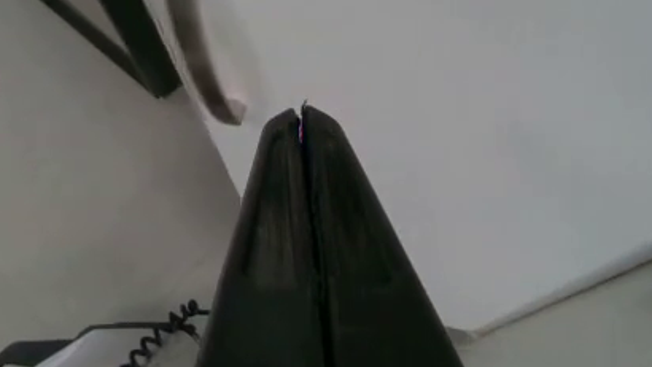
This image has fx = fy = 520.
Q1. Please determine whether the spot at column 566, row 363 is closer to the camera than the spot at column 159, row 78. Write 1 for yes and 0 for no.
A1. 1

Q2. What distance is the spot at column 606, row 337 from the camera at? I need it in centimetres.
A2. 81.9 cm

Q3. Measure the straight-line distance from the spot at column 159, row 78 to the spot at column 566, row 363. I need it in centimetres.
A3. 82.9 cm

